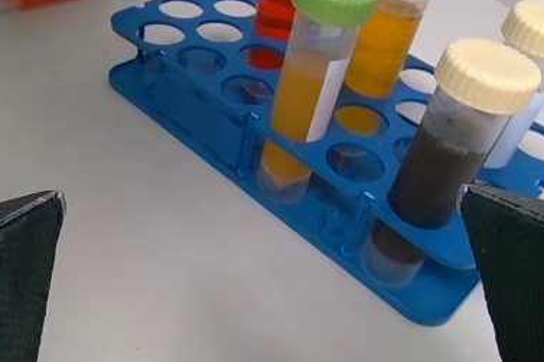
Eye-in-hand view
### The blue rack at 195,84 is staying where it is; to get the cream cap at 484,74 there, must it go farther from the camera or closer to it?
farther

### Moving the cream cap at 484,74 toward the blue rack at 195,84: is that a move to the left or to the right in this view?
left

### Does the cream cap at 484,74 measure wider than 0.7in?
yes

